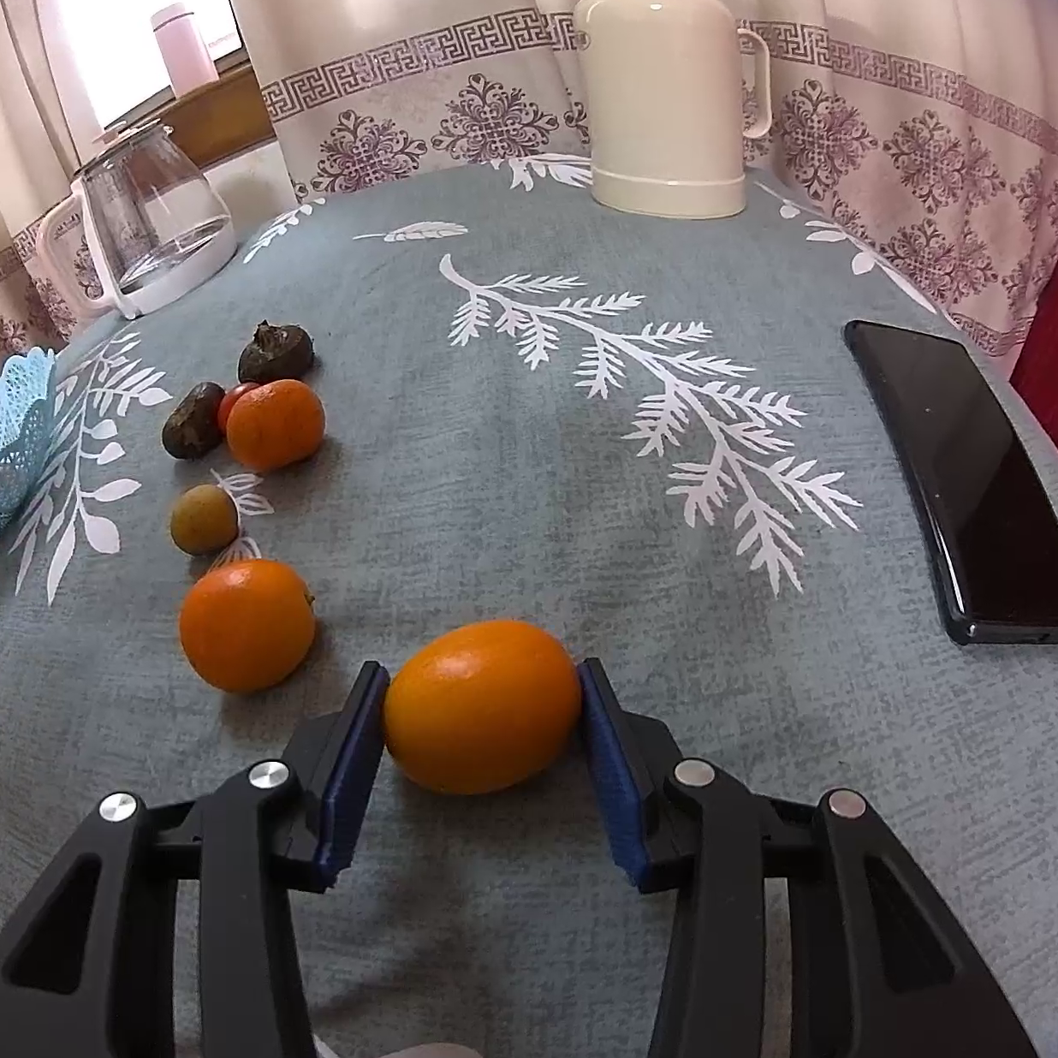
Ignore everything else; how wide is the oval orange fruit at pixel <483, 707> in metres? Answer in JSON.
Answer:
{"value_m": 0.042}
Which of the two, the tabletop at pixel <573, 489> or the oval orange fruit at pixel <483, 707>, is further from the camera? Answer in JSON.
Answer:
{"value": "tabletop"}
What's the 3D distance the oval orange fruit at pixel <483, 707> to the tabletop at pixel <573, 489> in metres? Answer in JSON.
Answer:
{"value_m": 0.089}
